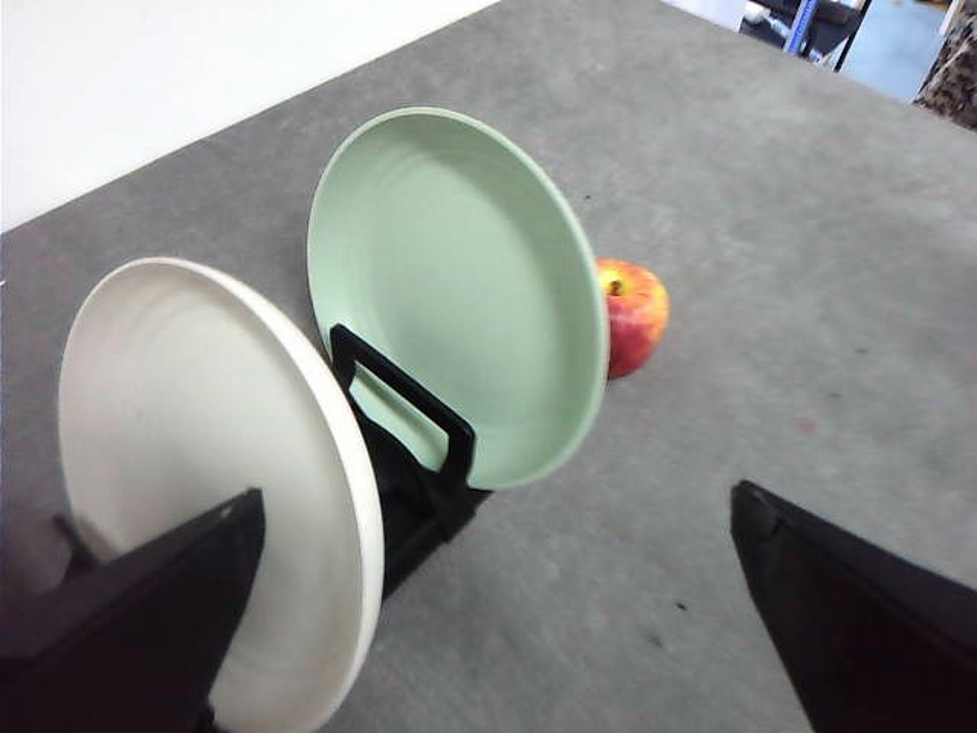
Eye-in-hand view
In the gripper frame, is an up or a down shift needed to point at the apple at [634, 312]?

Down.

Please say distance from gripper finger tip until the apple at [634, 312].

About 32.1 centimeters.

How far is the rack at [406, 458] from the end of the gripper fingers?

About 27.1 centimeters.

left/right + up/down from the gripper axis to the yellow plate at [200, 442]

Left 13.7 centimeters, down 7.2 centimeters.

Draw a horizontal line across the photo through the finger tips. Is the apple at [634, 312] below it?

No.

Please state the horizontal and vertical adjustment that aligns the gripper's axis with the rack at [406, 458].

Left 5.3 centimeters, down 11.6 centimeters.

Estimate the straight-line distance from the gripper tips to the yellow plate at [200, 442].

About 23.2 centimeters.

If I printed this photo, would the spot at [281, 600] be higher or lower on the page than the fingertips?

Lower.

